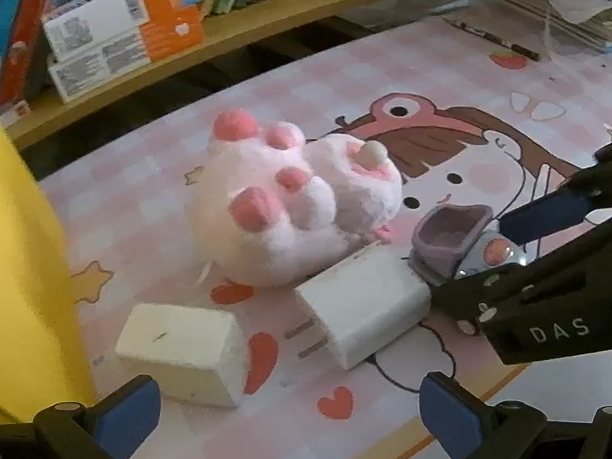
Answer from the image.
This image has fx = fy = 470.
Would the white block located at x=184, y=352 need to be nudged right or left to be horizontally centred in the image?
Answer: right
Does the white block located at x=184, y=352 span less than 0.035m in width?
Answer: nope
